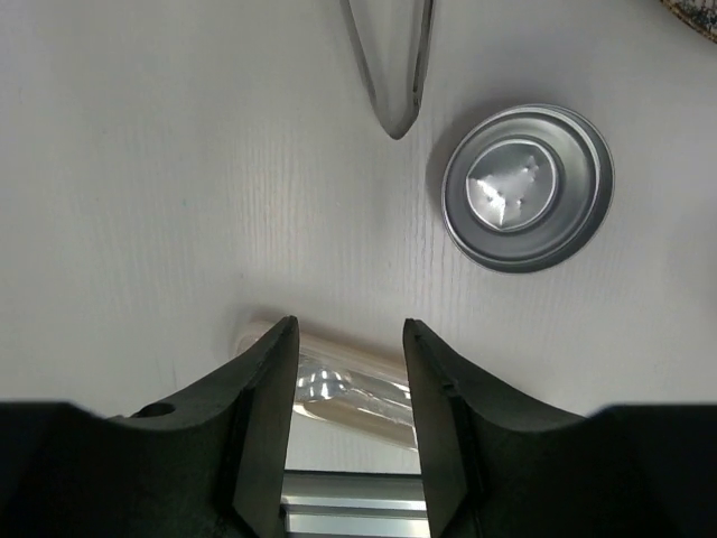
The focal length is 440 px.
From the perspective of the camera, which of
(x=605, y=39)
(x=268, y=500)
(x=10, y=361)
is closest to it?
(x=268, y=500)

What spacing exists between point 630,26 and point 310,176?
182 mm

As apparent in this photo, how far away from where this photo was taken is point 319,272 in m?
0.27

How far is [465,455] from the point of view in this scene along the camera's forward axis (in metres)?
0.07

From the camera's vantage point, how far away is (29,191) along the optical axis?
259mm

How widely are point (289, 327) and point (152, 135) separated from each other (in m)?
0.18

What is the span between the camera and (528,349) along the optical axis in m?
0.28

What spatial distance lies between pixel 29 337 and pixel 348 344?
0.714 feet

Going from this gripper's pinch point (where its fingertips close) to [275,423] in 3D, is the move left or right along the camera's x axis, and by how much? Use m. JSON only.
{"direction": "left", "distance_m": 0.019}

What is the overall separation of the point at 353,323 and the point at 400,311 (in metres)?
0.03

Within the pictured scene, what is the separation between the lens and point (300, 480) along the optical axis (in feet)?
1.08

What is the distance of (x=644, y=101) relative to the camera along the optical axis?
231 mm

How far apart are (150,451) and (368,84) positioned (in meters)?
0.22

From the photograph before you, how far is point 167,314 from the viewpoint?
284 millimetres

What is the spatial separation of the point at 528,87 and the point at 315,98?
114mm

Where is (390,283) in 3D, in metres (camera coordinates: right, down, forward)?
(0.019, 0.006, 0.271)

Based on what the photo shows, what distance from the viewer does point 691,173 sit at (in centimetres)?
24.3

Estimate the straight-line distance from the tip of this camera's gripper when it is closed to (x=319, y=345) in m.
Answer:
0.13

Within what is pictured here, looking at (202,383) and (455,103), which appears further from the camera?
(455,103)

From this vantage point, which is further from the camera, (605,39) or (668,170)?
(668,170)

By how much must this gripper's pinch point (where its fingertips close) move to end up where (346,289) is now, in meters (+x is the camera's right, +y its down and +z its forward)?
(-0.006, -0.009, 0.124)

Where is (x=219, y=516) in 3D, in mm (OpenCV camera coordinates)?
(-23, 39, 70)

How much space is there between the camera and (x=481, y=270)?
0.27m

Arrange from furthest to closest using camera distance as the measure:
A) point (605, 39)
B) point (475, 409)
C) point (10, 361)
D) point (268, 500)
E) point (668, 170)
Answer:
point (10, 361)
point (668, 170)
point (605, 39)
point (268, 500)
point (475, 409)

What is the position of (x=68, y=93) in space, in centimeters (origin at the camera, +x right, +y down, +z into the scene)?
(-16.2, -10.0, 24.0)

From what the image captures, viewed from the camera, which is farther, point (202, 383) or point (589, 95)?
point (589, 95)

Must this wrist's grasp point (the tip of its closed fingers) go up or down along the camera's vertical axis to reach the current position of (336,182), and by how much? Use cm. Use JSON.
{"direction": "up", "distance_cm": 7.2}
